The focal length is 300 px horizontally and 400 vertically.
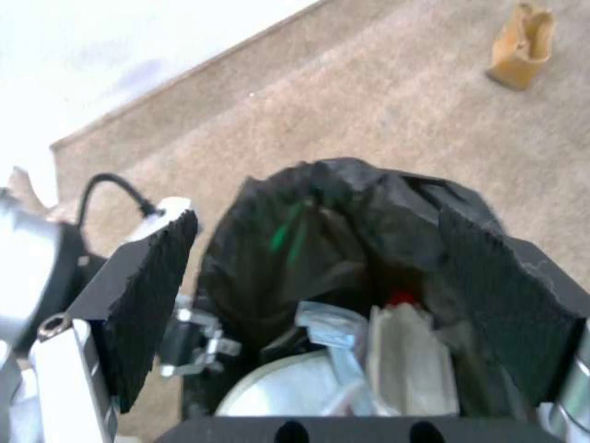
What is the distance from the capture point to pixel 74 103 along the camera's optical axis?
708 millimetres

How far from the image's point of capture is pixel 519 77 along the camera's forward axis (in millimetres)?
687

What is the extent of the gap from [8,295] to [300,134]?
0.595 meters

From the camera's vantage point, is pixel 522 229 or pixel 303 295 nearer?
pixel 303 295

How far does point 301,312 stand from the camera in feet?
0.869

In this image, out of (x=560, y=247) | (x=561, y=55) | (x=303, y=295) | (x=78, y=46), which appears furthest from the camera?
(x=561, y=55)

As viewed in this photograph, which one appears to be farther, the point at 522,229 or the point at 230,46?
the point at 230,46

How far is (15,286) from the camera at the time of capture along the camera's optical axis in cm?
17.4

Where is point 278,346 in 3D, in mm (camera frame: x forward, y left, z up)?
(295, 17, -91)

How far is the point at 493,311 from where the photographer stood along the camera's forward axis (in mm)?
94

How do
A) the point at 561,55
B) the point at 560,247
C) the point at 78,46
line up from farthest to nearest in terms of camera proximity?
1. the point at 561,55
2. the point at 78,46
3. the point at 560,247

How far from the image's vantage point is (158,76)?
0.774m

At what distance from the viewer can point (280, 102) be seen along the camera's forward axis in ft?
2.479

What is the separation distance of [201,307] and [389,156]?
0.520 metres

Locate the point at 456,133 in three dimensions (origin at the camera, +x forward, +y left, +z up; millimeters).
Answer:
(671, -364, 153)

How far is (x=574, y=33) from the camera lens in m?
0.774

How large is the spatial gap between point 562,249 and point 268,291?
579mm

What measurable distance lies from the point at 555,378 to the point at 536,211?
2.116ft

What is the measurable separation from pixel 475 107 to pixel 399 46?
240mm

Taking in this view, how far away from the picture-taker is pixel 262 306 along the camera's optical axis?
27.3cm

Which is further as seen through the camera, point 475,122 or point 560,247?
point 475,122

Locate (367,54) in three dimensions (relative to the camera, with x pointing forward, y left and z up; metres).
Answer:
(0.806, -0.195, 0.343)

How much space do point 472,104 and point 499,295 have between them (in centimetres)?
74.5
